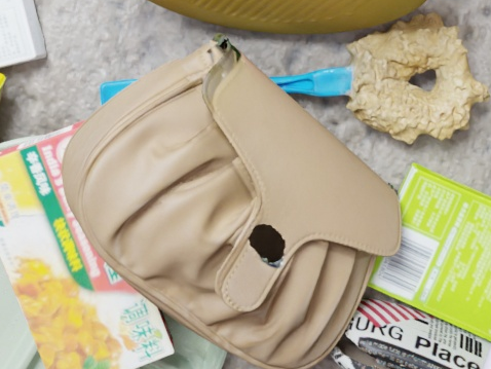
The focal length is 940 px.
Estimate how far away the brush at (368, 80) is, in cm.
61.5
